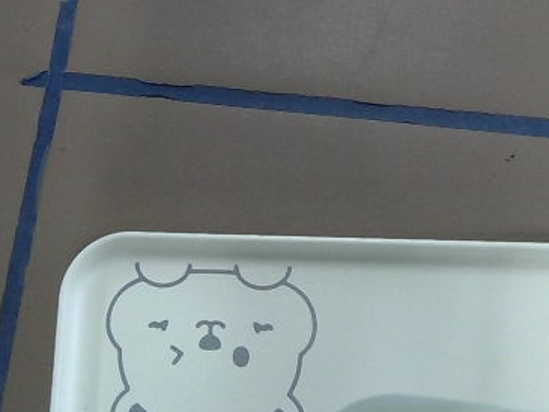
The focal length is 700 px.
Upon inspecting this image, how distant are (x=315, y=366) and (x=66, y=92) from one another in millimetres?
191

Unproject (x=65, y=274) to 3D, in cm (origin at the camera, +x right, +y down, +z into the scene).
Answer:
(-10.6, 3.5, 34.9)

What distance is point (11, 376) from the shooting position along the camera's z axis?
0.34 m

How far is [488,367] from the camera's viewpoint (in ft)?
1.13

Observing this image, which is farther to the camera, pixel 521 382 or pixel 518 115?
pixel 518 115

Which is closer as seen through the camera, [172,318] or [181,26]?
[172,318]

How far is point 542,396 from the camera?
342 mm

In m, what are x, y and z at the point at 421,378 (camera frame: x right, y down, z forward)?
(0.070, 0.082, 0.343)

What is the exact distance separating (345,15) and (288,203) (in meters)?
0.11

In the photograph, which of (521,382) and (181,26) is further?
(181,26)

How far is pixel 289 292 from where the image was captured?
1.142ft

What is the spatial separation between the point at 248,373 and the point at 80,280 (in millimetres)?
95

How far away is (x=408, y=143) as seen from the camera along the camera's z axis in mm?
362

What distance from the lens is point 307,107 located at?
0.36m

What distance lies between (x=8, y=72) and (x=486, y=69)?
255 mm

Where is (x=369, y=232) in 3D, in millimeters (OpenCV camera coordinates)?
(47, 13, 355)

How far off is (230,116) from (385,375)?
0.15m

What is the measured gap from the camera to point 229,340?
0.34 meters

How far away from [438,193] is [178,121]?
139mm

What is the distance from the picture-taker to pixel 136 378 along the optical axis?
0.34 meters

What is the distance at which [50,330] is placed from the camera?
34.5 centimetres
